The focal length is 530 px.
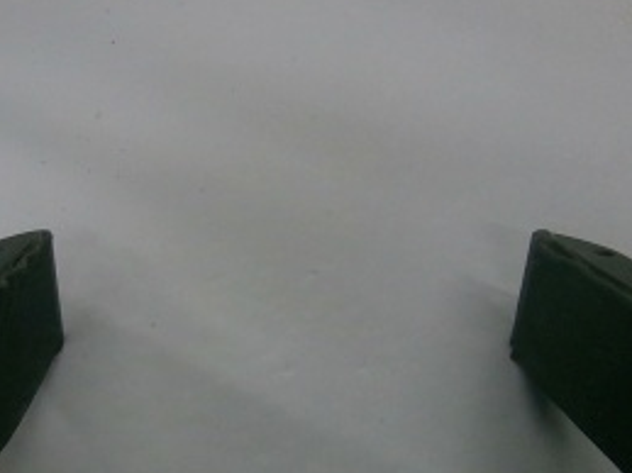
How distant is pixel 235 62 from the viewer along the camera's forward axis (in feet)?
0.462

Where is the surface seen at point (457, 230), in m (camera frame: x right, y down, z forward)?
(0.032, -0.002, 0.129)

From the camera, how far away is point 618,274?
0.079 meters

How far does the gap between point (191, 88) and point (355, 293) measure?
68 millimetres

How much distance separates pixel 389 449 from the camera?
0.360 feet

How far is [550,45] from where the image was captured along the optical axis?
15.2cm

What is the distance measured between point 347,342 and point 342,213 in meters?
0.030

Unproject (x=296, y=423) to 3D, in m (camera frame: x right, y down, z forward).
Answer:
(-0.004, 0.038, 0.110)

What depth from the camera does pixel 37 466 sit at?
10.1 centimetres

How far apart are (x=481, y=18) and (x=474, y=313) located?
8.5cm

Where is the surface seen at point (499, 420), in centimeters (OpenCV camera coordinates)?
(3.6, 3.7, 11.4)

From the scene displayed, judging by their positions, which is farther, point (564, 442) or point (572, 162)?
point (572, 162)

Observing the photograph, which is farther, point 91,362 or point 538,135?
point 538,135

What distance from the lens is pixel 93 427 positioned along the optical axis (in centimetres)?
10.5

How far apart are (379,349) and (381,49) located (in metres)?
0.081

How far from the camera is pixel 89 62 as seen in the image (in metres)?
0.136

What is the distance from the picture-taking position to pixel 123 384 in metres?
0.108

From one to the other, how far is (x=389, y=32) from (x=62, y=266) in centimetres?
10.6

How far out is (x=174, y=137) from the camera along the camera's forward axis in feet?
0.428

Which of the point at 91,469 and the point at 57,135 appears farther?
the point at 57,135
